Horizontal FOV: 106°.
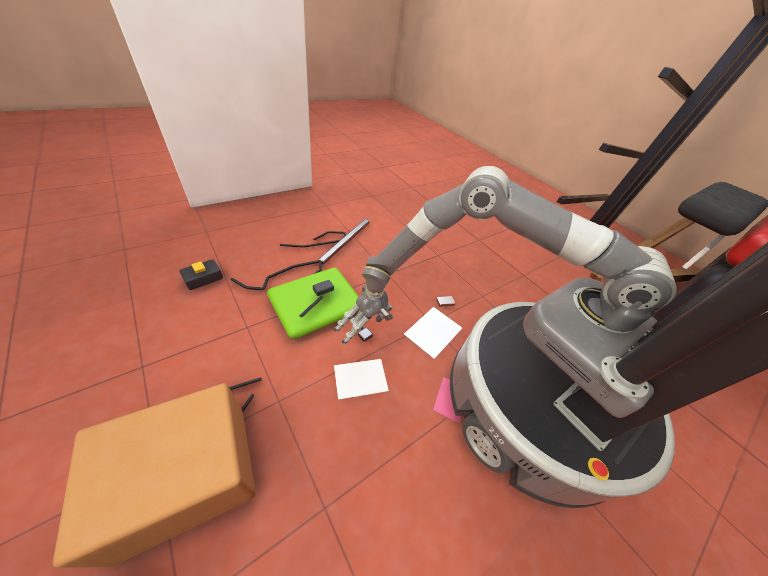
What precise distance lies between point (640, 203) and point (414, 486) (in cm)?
236.5

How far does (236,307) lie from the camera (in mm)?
1204

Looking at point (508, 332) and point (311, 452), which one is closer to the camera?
point (311, 452)

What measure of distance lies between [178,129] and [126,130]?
1.300 m

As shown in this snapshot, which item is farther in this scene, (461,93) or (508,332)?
(461,93)

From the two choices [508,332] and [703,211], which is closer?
[508,332]

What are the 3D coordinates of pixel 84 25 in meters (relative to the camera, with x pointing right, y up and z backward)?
(-2.105, 1.845, -2.048)

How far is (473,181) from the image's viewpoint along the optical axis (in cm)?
63.3

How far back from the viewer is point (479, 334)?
0.943m

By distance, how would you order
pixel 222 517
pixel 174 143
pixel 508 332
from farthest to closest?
pixel 174 143 > pixel 508 332 > pixel 222 517

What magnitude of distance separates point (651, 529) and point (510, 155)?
8.773 feet

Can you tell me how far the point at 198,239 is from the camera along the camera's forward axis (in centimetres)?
145.3

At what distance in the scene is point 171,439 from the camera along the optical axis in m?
0.684

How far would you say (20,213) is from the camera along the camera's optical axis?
1.413m

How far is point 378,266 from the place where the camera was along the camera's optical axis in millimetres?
890

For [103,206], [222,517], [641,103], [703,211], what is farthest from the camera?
[641,103]

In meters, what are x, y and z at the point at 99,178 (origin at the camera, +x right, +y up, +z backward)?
(-1.655, 0.637, -1.695)

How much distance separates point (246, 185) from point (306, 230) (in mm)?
472

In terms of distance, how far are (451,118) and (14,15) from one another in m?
3.311

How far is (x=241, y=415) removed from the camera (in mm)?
885

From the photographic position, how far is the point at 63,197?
1.536m

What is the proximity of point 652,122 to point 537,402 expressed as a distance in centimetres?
213.5

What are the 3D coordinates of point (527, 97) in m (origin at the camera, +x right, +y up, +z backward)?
(1.179, 1.565, -2.394)
